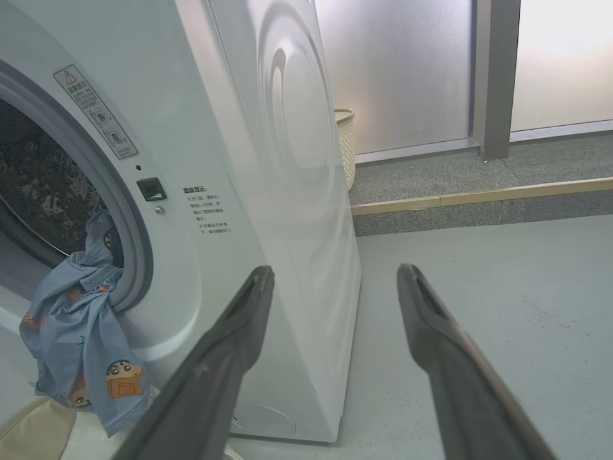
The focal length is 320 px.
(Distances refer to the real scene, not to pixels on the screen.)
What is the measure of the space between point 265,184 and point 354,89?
956mm

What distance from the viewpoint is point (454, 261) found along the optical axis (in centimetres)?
86.0

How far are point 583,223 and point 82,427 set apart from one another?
1293 millimetres

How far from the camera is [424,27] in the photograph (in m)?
0.983

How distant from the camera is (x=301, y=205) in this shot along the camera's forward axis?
427 mm

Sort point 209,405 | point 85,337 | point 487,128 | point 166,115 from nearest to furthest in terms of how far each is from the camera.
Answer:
point 209,405 < point 166,115 < point 85,337 < point 487,128

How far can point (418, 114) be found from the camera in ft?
3.735

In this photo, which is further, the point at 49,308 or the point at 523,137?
the point at 523,137

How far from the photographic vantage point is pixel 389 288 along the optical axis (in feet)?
2.733

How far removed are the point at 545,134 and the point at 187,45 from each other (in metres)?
1.248

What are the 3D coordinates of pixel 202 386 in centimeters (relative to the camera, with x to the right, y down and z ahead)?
(-2.2, 3.3, 6.8)

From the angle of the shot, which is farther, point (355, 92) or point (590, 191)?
point (355, 92)

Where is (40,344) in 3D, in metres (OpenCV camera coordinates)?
(-0.349, 0.150, 0.427)

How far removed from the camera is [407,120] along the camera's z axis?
1159 millimetres

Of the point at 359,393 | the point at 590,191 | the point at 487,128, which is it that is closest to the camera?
the point at 359,393

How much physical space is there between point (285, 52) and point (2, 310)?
1.923 feet

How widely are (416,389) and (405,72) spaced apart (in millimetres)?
999

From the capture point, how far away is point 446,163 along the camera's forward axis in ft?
3.685

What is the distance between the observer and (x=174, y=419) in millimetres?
61

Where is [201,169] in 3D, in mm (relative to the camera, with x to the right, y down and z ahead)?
(-91, -52, 278)

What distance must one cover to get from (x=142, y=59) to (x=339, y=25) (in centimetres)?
99.6

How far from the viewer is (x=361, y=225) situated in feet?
3.470

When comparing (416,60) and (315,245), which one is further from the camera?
(416,60)
